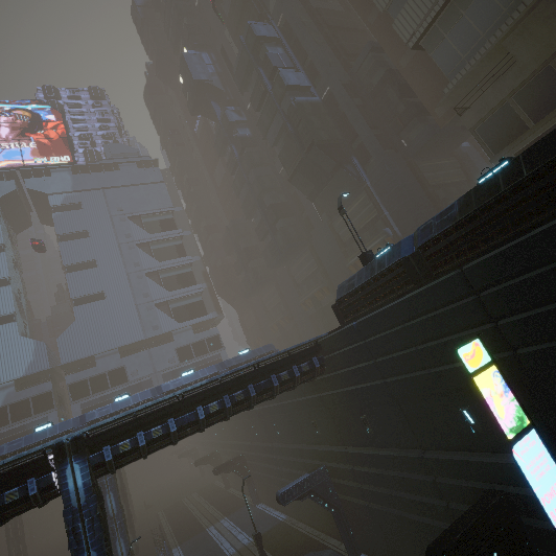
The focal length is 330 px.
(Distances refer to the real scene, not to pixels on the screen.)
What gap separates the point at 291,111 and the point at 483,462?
32844 mm

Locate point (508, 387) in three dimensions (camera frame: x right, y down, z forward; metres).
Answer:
(6.82, 3.22, 10.60)

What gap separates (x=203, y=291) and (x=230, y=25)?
41665 mm

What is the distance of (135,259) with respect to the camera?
58047 mm

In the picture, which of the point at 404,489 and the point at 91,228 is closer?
the point at 404,489

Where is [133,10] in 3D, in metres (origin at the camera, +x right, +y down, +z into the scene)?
(-31.93, -58.86, 69.04)

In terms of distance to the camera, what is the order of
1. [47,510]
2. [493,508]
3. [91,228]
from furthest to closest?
[47,510] > [91,228] > [493,508]

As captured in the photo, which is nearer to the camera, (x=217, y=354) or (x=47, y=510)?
(x=217, y=354)

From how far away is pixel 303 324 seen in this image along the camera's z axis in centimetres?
4923

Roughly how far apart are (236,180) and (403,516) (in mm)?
42678

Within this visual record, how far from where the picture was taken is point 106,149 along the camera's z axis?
68637 millimetres

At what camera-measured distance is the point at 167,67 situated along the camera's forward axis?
65946 millimetres

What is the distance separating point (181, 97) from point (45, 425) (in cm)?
6488

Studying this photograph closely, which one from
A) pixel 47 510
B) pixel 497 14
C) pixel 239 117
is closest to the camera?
pixel 497 14

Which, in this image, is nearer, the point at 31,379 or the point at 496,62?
the point at 496,62

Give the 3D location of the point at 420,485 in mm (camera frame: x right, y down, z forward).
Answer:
(6078, 8886, 15270)

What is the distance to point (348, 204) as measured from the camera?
35574 millimetres

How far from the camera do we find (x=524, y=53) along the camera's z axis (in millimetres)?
20528

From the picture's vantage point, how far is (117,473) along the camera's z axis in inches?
1472

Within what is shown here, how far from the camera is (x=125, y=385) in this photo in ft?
164

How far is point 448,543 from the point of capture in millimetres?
10470

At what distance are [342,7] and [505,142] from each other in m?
31.7

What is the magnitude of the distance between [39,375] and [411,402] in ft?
175
